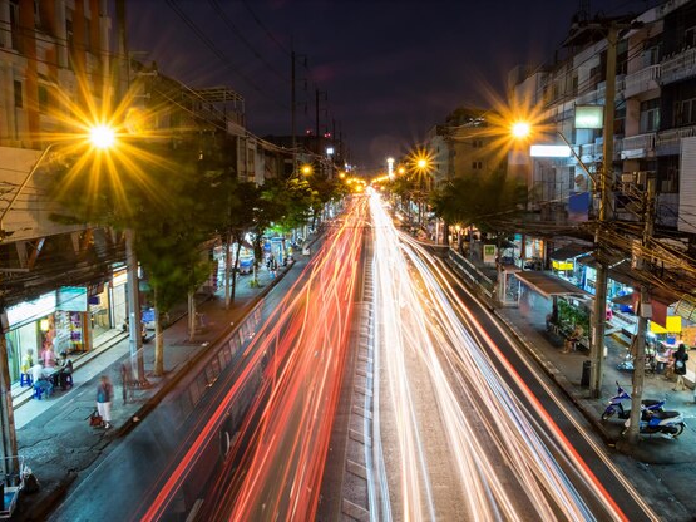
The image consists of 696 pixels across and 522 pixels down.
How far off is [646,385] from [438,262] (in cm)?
3121

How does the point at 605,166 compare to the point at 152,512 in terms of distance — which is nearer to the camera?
the point at 152,512

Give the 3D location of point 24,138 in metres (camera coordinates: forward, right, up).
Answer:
(18.57, -9.44, 3.57)

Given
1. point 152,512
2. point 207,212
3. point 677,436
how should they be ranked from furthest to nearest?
point 207,212 → point 677,436 → point 152,512

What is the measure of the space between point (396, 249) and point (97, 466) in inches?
1802

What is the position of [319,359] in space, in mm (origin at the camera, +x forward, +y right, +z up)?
(20802, -952, -3264)

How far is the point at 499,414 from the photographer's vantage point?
1586cm

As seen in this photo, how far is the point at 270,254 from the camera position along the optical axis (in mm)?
46312

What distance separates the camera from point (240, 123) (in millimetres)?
48010

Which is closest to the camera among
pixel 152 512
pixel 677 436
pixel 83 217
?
pixel 152 512

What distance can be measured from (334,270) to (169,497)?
3249cm

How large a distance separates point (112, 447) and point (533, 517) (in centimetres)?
951

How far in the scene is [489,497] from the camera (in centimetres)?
1144

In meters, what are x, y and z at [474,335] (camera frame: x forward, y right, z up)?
(24.83, 5.05, -2.98)

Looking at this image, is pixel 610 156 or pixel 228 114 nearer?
pixel 610 156

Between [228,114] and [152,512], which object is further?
[228,114]

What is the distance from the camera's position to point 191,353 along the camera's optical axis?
22627mm

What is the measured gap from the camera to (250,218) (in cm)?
3254

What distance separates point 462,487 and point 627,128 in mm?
21648

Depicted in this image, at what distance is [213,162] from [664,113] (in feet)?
56.6

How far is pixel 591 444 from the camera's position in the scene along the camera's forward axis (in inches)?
565

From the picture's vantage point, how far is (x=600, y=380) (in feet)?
57.6

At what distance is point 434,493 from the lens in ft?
38.3
